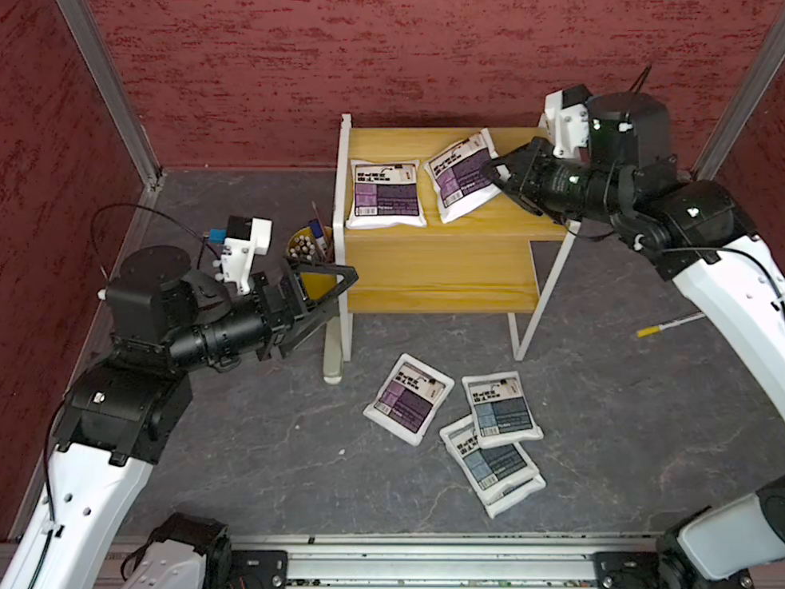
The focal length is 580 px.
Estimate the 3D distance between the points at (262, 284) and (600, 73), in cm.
81.0
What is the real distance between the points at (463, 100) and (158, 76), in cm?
58.5
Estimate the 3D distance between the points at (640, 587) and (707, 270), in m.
0.52
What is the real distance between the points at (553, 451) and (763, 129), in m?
0.72
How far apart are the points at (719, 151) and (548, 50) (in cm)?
45.9
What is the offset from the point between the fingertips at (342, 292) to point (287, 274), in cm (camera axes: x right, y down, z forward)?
-4.4, -2.6, -8.7
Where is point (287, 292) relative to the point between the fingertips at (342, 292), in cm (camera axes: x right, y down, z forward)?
-4.2, -1.0, -9.4
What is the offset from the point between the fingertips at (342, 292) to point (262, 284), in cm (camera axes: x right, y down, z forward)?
-6.9, -1.6, -7.6
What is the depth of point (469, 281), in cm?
84.6
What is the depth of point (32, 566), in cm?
40.8
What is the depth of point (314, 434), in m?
0.88
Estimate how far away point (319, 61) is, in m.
1.05
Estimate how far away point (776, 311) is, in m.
0.45
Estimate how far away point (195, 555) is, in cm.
63.2
